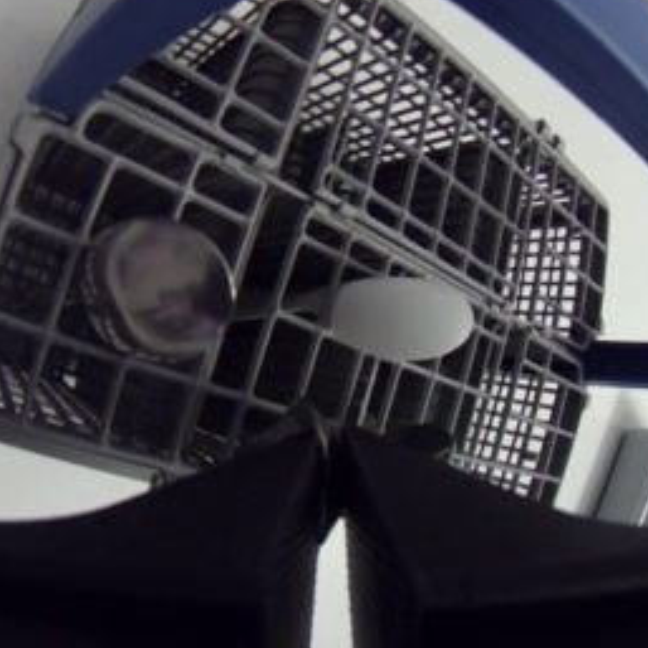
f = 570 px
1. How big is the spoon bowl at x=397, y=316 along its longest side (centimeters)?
about 3.5 centimeters
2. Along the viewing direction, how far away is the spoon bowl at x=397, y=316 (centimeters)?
about 13.0 centimeters
